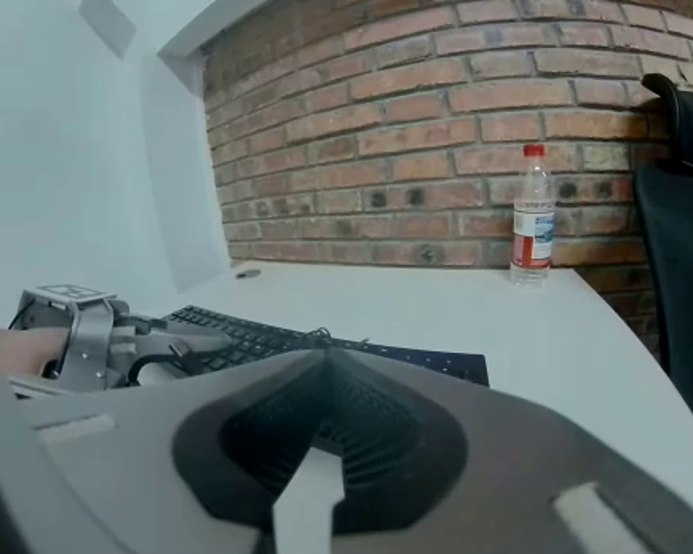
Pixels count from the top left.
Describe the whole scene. A white desk stands against a red brick wall, with a black keyboard lying on it and a clear plastic bottle with a red cap near the far right corner. Part of a black chair is visible on the right, and a hand with a grey mechanical device is on the left. A grey gripper body with a dark opening fills the foreground.
The surface at x=155, y=253 and the keyboard at x=427, y=358: distance? Measure in inches. Roughly is fine. 30 inches
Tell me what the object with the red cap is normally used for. Holding a drink
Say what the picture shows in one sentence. The picture shows a gripper's view of a white desk with a black keyboard and a plastic bottle on it, in front of a brick wall.
